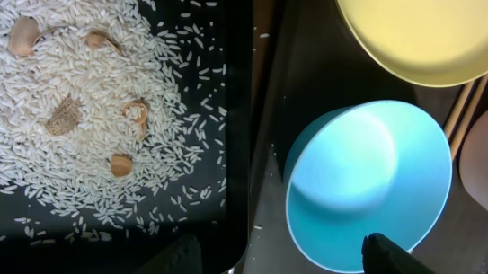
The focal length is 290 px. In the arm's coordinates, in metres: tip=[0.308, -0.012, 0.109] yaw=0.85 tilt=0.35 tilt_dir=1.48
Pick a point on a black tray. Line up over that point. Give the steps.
Black tray: at (58, 270)
Going straight down, the gripper lands at: (236, 163)
Error right in the picture ≈ -0.108 m
Error up in the picture ≈ -0.060 m
Picture right, in the arm's axes = (cos(yaw), sin(yaw)) = (cos(0.85), sin(0.85)) = (0.660, 0.751)
Picture up, in the arm's axes = (-sin(yaw), cos(yaw)) = (-0.751, 0.660)
Move = error right × picture right + error up × picture up = -0.108 × (0.660, 0.751) + (-0.060) × (-0.751, 0.660) = (-0.026, -0.121) m
New position = tip + move = (0.308, -0.012) + (-0.026, -0.121) = (0.282, -0.133) m
Distance to move = √((-0.026)² + (-0.121)²) = 0.124 m
Lined up before the move (within 0.02 m)? 0.124 ≥ 0.02, so no
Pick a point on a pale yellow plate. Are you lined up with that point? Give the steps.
Pale yellow plate: at (438, 31)
Going straight down, the gripper lands at: (236, 163)
Error right in the picture ≈ 0.157 m
Error up in the picture ≈ 0.086 m
Picture right, in the arm's axes = (cos(yaw), sin(yaw)) = (cos(0.85), sin(0.85)) = (0.660, 0.751)
Picture up, in the arm's axes = (-sin(yaw), cos(yaw)) = (-0.751, 0.660)
Move = error right × picture right + error up × picture up = 0.157 × (0.660, 0.751) + 0.086 × (-0.751, 0.660) = (0.039, 0.175) m
New position = tip + move = (0.308, -0.012) + (0.039, 0.175) = (0.347, 0.163) m
Distance to move = √(0.039² + 0.175²) = 0.179 m
Lined up (within 0.02 m)? 0.179 ≥ 0.02, so no
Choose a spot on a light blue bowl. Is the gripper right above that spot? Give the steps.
Light blue bowl: at (368, 169)
Going straight down, the gripper lands at: (236, 163)
Error right in the picture ≈ 0.109 m
Error up in the picture ≈ -0.020 m
Picture right, in the arm's axes = (cos(yaw), sin(yaw)) = (cos(0.85), sin(0.85)) = (0.660, 0.751)
Picture up, in the arm's axes = (-sin(yaw), cos(yaw)) = (-0.751, 0.660)
Move = error right × picture right + error up × picture up = 0.109 × (0.660, 0.751) + (-0.020) × (-0.751, 0.660) = (0.087, 0.069) m
New position = tip + move = (0.308, -0.012) + (0.087, 0.069) = (0.395, 0.057) m
Distance to move = √(0.087² + 0.069²) = 0.111 m
Lined up (within 0.02 m)? 0.111 ≥ 0.02, so no
